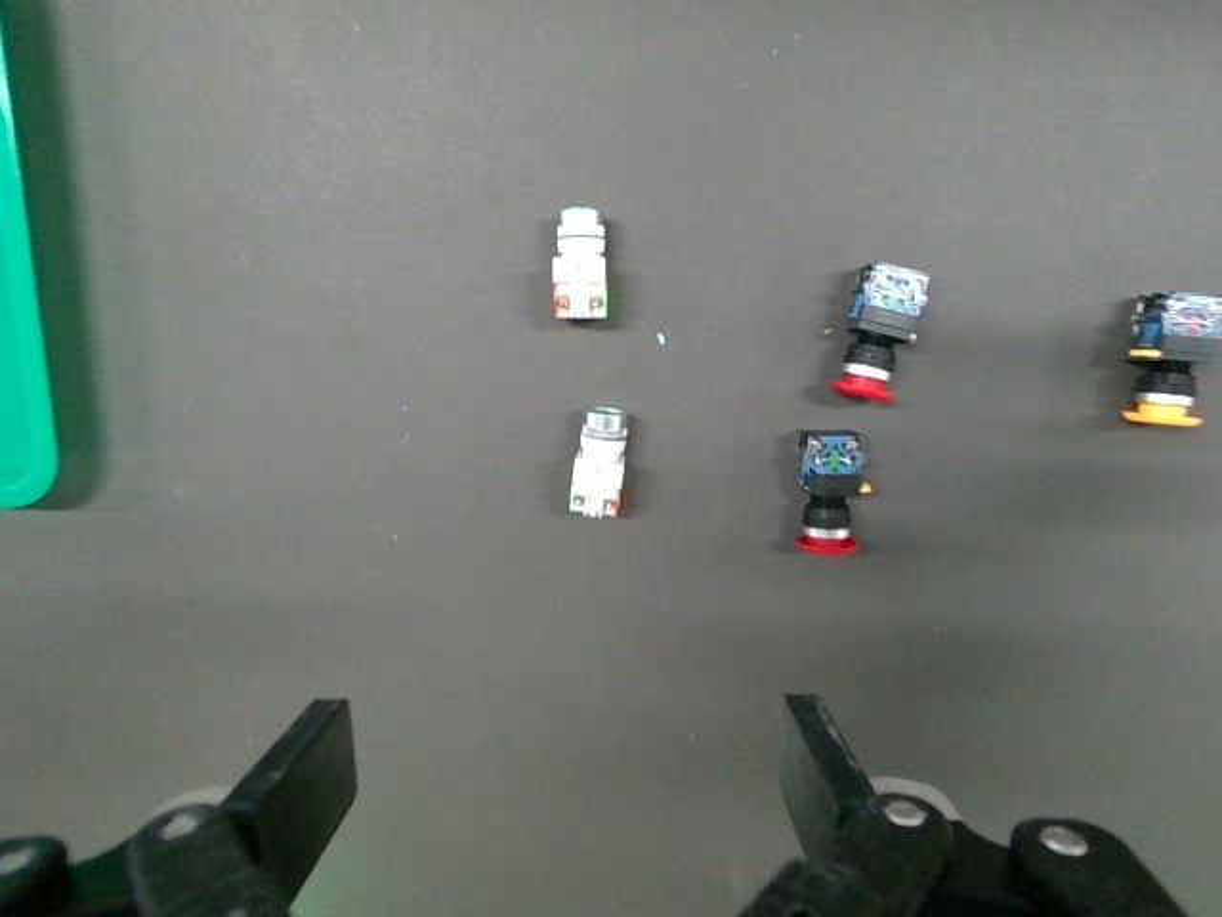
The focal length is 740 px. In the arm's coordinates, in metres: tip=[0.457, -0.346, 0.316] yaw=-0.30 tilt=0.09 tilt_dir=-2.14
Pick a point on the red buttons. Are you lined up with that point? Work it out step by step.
Red buttons: pixel (848, 438)
Going straight down, the gripper lands at: (611, 485)
Offset right in the image ~ 0.142 m
Offset up in the image ~ 0.026 m
Image right, in the arm's axes = (cos(yaw), sin(yaw)) = (cos(-0.30), sin(-0.30)) = (0.955, -0.296)
Image up, in the arm's axes = (-sin(yaw), cos(yaw)) = (0.296, 0.955)
Move = offset right * image right + offset up * image up = 0.142 * (0.955, -0.296) + 0.026 * (0.296, 0.955) = (0.143, -0.017) m
New position = tip + move = (0.457, -0.346) + (0.143, -0.017) = (0.600, -0.363) m
Distance to move = sqrt(0.143**2 + (-0.017)**2) = 0.144 m
Lined up (within 0.02 m)? 0.144 >= 0.02, so no
